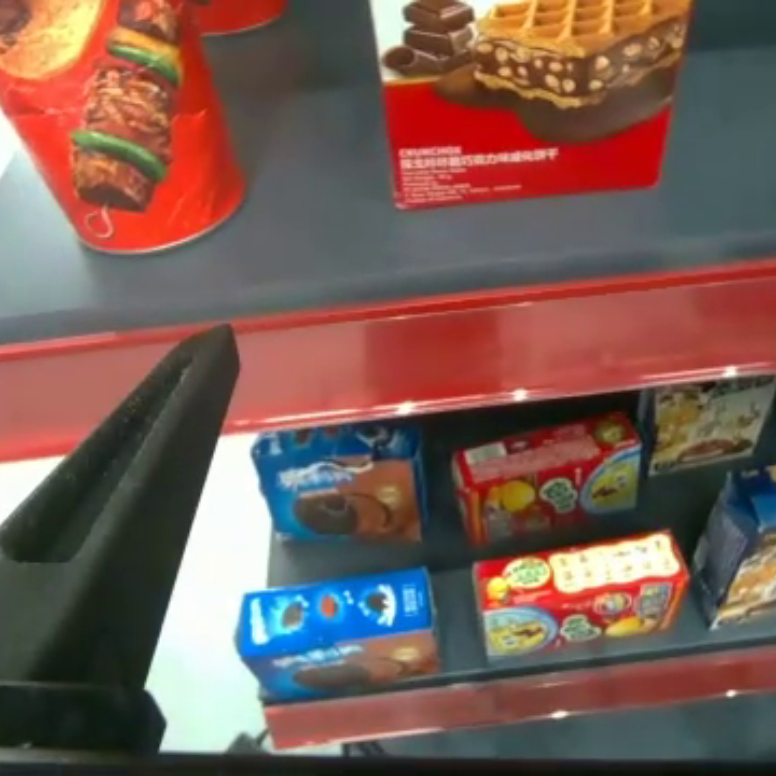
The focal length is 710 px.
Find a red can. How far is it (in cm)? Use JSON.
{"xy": [93, 72], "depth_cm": 21.1}
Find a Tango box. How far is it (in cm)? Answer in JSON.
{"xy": [529, 82], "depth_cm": 22.5}
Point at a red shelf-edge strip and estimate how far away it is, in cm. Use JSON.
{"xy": [501, 345], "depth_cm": 23.8}
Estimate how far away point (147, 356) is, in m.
0.234
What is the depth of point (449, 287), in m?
0.238
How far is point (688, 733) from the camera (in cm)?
56.5
